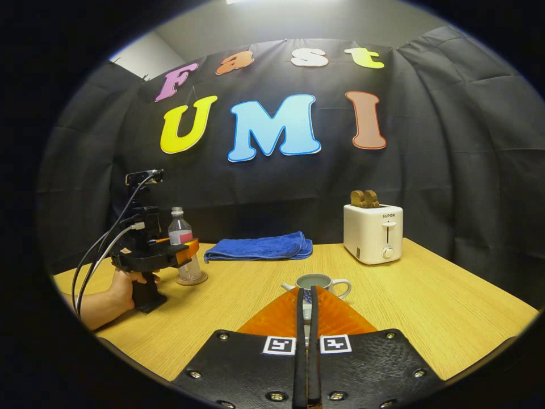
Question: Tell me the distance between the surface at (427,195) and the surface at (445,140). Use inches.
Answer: Looks like 10.7 in.

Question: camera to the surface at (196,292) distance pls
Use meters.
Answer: Roughly 0.347 m from the viewpoint.

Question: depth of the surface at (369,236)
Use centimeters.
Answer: Roughly 39.0 cm from the viewpoint.

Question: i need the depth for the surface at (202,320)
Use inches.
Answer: Estimated at 9.6 in.

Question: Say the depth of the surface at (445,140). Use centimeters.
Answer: The depth is 40.9 cm.

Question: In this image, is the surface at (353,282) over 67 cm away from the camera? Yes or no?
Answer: No.

